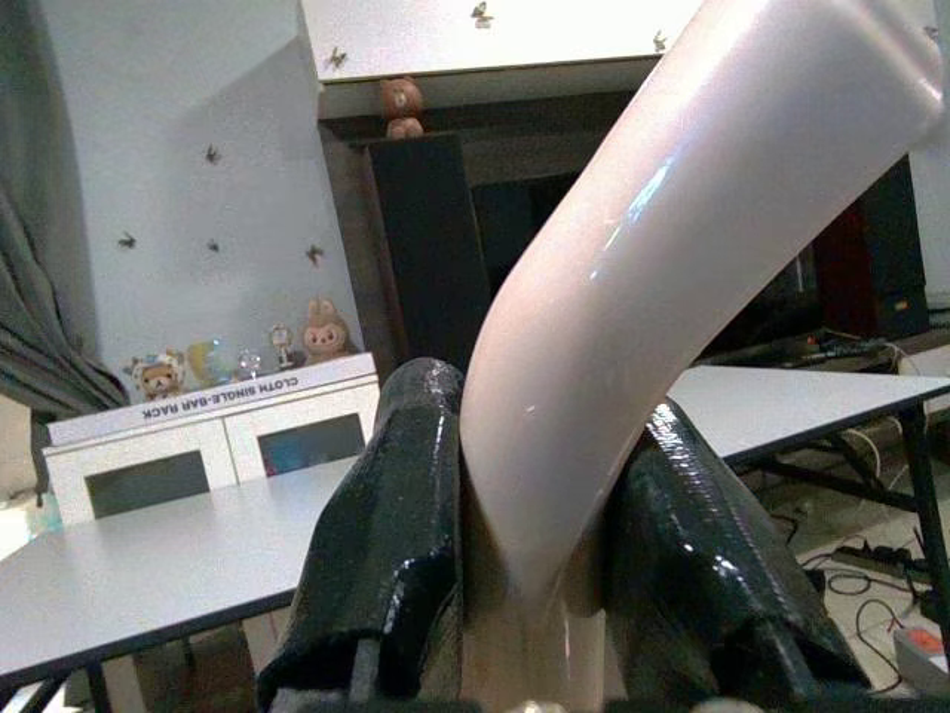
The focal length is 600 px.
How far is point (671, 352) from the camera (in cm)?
6.2
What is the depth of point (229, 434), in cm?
115.4
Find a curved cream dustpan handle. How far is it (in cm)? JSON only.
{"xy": [615, 330], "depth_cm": 6.0}
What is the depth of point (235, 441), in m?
1.157
